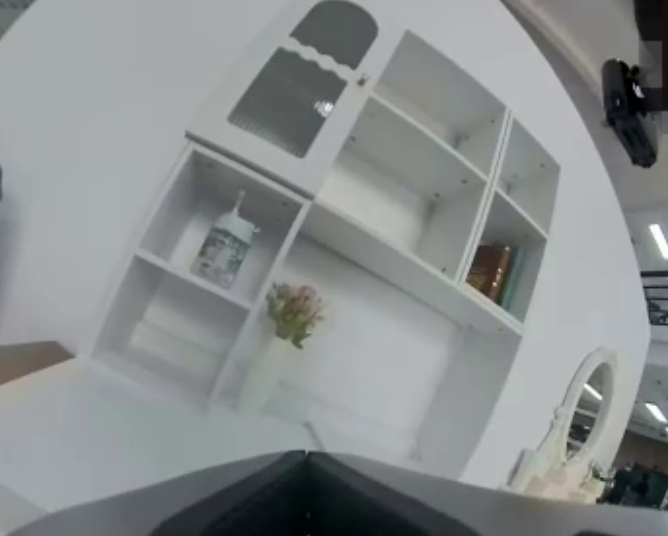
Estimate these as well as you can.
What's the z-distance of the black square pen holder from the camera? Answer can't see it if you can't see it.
can't see it
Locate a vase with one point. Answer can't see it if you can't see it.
(265, 375)
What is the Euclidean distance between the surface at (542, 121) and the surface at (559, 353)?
Approximately 113.3 cm.
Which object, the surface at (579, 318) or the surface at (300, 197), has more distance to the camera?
The surface at (579, 318).
